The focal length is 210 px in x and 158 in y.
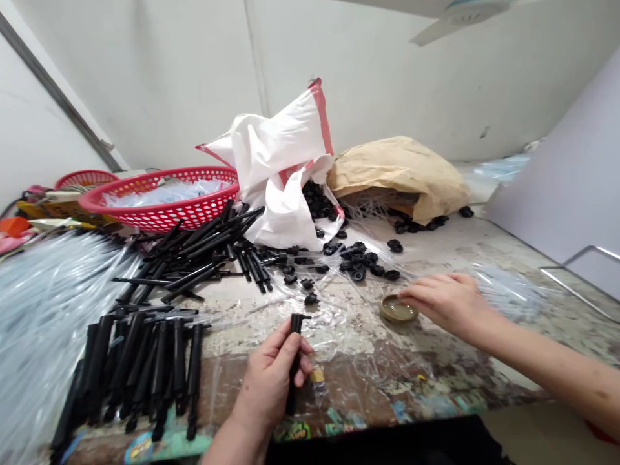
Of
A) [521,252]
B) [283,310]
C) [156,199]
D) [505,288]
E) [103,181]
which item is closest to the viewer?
[283,310]

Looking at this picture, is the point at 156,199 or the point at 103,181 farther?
the point at 103,181

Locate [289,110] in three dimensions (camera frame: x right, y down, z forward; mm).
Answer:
(-59, -454, 581)

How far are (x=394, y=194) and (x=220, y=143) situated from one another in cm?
65.9

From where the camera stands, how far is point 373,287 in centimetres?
45.2

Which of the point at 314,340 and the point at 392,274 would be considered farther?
the point at 392,274

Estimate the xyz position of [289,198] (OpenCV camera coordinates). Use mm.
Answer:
(-48, -105, 474)

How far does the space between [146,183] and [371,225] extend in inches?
40.48

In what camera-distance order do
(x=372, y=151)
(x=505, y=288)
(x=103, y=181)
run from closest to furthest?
(x=505, y=288) → (x=372, y=151) → (x=103, y=181)

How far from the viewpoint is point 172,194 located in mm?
789

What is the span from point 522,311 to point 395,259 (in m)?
0.26

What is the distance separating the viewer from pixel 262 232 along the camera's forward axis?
1.782 feet

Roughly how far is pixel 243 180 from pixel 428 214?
0.58 m

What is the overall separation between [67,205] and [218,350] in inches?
47.13

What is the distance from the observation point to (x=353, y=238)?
645 mm

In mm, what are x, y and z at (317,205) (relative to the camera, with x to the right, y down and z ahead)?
(25, -124, 718)

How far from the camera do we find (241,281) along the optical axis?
0.47 meters

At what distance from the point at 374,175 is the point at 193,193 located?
0.69m

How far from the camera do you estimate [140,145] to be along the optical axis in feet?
4.60

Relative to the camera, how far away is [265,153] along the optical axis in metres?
0.58

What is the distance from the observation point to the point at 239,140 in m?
0.63

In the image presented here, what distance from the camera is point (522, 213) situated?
0.70 m

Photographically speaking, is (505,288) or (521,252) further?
(521,252)
